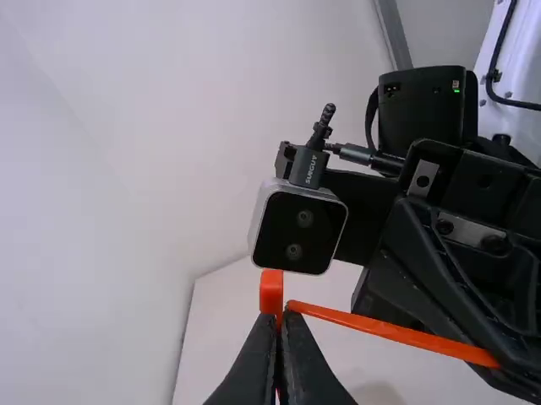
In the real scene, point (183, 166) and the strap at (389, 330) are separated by 85.8 centimeters, point to point.
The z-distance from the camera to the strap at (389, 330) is 9.5 centimeters.
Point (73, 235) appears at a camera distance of 63.4 centimeters.
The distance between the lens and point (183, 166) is 89.1 centimeters.
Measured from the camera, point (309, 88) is 85.4 centimeters away.
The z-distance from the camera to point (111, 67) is 77.4 centimeters.
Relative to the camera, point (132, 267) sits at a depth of 76.6 centimeters.
